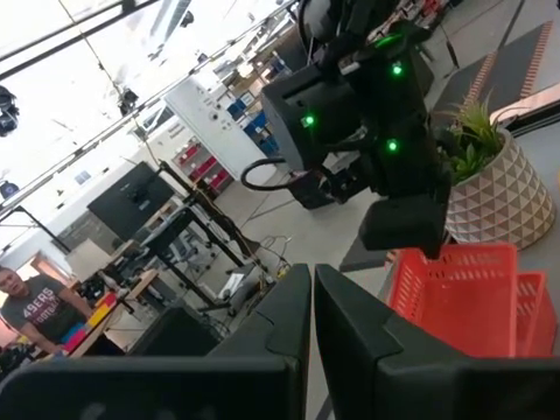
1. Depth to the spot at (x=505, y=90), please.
about 276.8 cm
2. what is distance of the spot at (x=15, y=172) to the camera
about 383.8 cm
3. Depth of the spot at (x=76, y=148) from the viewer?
about 410.1 cm
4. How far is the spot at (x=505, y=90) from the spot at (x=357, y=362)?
about 328.8 cm
